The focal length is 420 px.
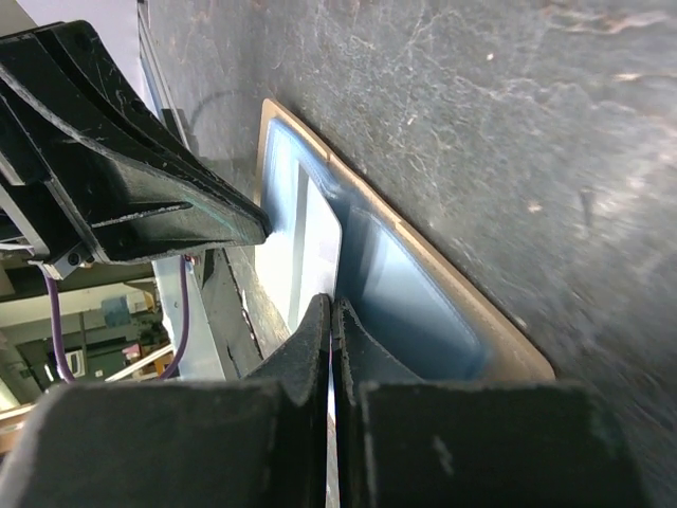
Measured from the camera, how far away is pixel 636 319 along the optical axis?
0.234 ft

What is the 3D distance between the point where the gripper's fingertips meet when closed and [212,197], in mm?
75

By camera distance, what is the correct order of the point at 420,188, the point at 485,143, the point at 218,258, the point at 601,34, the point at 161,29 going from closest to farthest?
the point at 601,34 → the point at 485,143 → the point at 420,188 → the point at 218,258 → the point at 161,29

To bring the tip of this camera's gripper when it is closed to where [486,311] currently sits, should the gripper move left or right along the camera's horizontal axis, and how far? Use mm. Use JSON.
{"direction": "right", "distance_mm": 38}

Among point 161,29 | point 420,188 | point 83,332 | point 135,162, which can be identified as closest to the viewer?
point 420,188

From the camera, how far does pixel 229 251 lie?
0.32 meters

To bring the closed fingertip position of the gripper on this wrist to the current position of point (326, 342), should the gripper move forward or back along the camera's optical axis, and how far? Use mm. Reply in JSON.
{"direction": "back", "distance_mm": 45}

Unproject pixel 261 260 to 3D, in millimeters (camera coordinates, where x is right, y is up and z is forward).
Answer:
(-41, -3, 230)

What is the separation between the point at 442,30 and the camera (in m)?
0.10

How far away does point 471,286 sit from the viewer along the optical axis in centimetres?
10.3

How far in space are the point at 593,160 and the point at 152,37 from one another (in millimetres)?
535

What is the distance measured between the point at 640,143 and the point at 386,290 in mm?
78

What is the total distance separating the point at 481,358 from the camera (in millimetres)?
102

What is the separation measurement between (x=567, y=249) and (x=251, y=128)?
0.616 feet

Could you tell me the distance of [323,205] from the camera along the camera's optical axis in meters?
0.15

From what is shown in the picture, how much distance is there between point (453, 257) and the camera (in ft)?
0.35

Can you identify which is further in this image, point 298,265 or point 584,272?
point 298,265

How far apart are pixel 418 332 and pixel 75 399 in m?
0.10

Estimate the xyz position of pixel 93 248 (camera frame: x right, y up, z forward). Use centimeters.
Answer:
(-11.6, 0.4, 19.7)

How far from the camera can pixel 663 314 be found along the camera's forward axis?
68 mm

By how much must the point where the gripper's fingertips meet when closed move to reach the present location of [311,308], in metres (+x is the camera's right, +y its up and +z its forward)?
(-0.006, 0.001, -0.021)

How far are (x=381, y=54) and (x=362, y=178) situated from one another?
38 millimetres

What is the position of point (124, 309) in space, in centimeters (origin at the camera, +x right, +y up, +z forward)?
(-245.1, -62.3, 475.3)

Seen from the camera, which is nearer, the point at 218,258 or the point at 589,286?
the point at 589,286

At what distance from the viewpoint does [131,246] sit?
20.4cm

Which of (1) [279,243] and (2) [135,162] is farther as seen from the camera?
(1) [279,243]

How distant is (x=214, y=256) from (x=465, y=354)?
28.6cm
